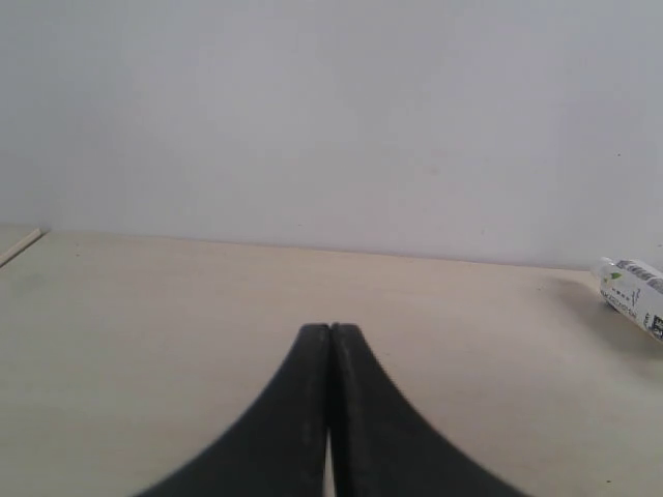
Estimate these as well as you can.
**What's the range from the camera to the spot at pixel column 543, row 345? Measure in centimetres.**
54.3

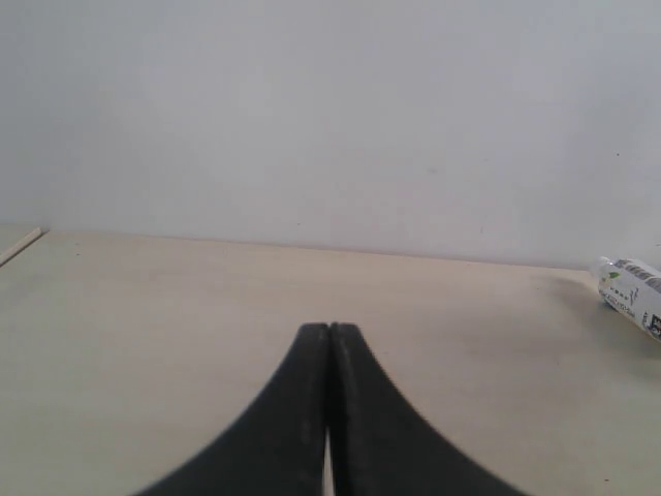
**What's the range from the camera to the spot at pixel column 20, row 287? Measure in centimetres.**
57.8

